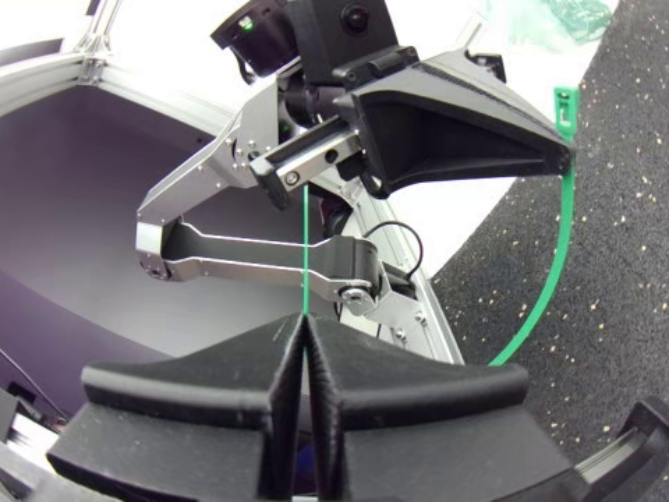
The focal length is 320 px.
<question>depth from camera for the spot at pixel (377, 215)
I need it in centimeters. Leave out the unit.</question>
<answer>62.8</answer>
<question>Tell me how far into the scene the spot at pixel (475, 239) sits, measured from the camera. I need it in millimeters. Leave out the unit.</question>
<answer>404</answer>
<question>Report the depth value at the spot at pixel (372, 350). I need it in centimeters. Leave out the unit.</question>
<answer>6.5</answer>
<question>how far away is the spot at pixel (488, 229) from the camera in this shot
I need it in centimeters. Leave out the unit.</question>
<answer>38.8</answer>
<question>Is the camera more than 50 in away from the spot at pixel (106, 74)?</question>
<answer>No.</answer>
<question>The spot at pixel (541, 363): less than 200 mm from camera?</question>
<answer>No.</answer>
